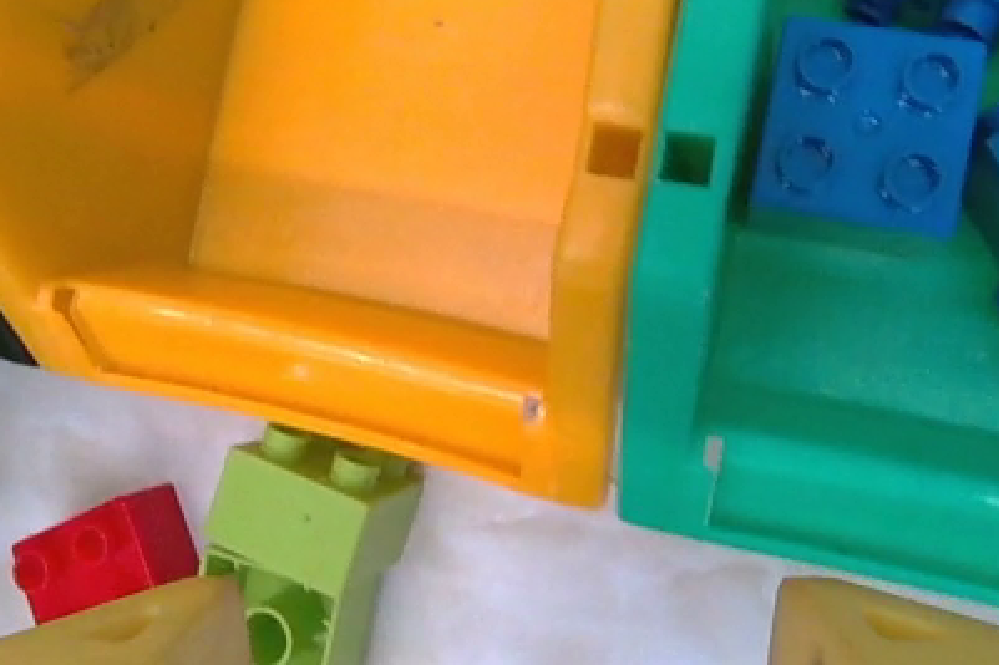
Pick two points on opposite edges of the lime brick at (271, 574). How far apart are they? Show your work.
Real span ≈ 3.7 cm
Edges: (205, 552), (373, 608)
Apparent span = √((373 - 205)² + (608 - 552)²) = 177 px
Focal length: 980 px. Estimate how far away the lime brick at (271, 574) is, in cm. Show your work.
Distance = focal length · real span / apparent span = 980 · 3.7 / 177 = 20.5 cm
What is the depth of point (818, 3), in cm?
19.6
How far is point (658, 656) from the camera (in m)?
0.20
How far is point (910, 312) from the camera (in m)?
0.19
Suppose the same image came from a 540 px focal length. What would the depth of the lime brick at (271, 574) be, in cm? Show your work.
Distance = focal length · real span / apparent span = 540 · 3.7 / 177 = 11.3 cm
